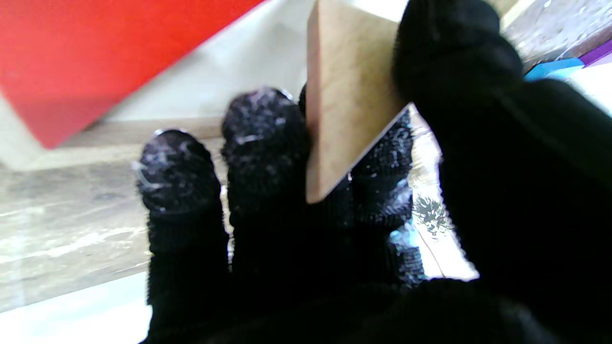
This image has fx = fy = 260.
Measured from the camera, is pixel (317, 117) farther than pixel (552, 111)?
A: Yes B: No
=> A
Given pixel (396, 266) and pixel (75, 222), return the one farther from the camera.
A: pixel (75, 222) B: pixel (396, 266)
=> A
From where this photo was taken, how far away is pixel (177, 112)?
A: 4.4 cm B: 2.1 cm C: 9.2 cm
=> C
